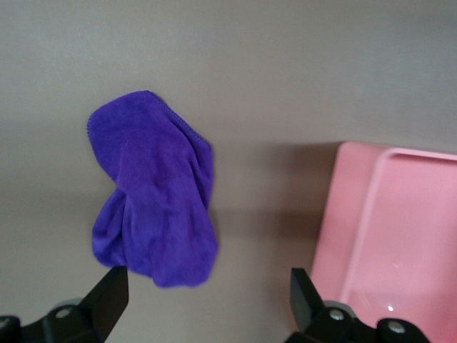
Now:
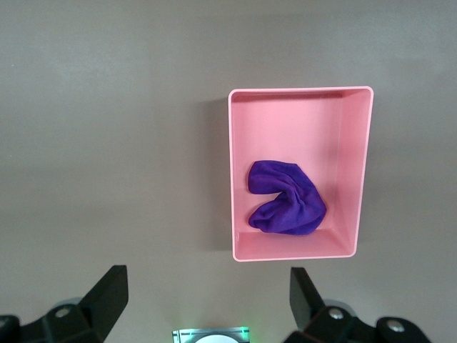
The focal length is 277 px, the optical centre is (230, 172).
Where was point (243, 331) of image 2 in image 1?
out of view
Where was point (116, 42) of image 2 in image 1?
[157, 17]
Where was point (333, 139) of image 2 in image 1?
out of view
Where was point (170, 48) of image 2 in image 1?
[252, 45]
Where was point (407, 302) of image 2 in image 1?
out of view
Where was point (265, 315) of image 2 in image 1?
out of view
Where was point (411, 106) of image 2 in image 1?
out of view
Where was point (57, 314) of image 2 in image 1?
on the gripper
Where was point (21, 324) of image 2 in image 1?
on the gripper
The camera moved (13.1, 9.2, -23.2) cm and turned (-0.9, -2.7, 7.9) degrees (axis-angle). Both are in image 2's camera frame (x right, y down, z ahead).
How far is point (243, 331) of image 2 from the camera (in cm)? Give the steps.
In image 1: out of view, so can't triangulate
Estimated depth ~ 70.4 cm
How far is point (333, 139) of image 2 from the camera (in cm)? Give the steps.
In image 1: out of view, so can't triangulate
Estimated depth ~ 56.9 cm
